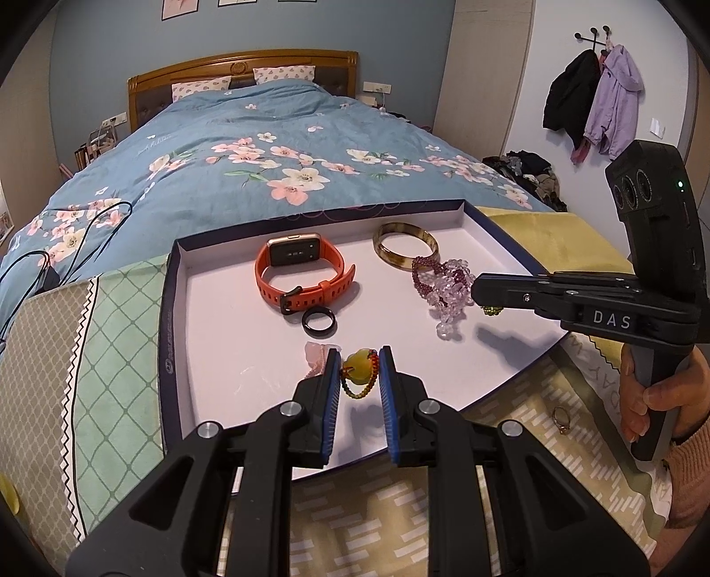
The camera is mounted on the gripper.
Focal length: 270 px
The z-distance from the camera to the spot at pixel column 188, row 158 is 0.506 metres.
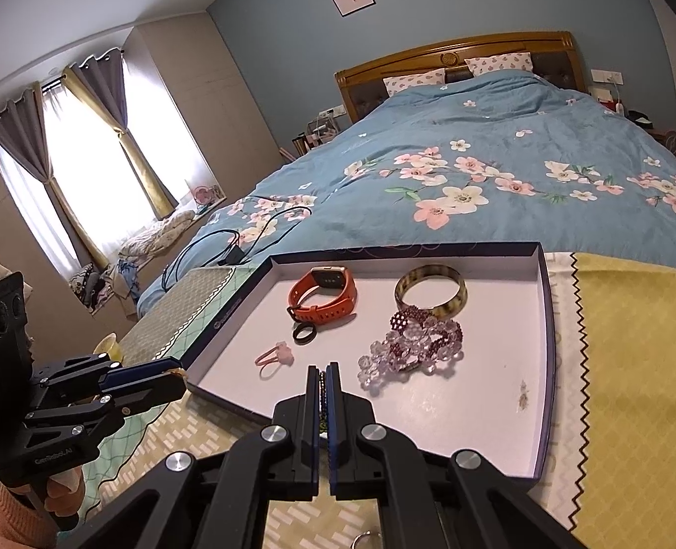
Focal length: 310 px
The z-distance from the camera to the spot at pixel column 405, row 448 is 0.070 metres.
